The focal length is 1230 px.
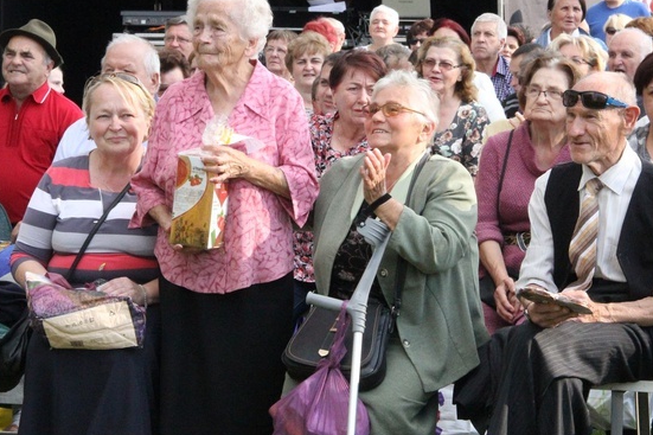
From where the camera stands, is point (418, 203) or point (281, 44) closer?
point (418, 203)

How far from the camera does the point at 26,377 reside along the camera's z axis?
4.48m

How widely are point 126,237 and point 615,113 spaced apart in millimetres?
1820

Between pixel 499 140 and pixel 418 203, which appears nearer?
pixel 418 203

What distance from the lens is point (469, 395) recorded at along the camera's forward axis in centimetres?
430

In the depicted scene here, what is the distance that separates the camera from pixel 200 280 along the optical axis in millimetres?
4290

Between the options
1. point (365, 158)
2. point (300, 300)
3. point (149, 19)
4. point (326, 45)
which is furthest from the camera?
point (149, 19)

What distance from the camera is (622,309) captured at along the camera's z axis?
4215mm

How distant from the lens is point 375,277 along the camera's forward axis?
14.0 feet

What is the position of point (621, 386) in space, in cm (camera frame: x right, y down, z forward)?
(99, 57, 419)

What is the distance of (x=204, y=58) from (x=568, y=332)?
1.56 metres

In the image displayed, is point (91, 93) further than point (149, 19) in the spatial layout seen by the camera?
No

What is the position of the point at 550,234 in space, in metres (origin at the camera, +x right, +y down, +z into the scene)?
(0.81, 0.06, 4.47)

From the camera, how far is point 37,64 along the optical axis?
631cm

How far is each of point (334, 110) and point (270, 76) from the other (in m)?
1.60

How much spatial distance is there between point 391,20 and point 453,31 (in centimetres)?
79

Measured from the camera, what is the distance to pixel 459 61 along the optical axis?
628 centimetres

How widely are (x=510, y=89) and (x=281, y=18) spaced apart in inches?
189

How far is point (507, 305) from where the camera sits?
490cm

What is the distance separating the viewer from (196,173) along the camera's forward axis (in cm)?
408

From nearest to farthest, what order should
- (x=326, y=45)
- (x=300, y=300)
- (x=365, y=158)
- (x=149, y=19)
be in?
(x=365, y=158)
(x=300, y=300)
(x=326, y=45)
(x=149, y=19)

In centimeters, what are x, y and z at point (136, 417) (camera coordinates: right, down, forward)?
(-67, 71, 438)

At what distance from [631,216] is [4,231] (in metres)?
3.01
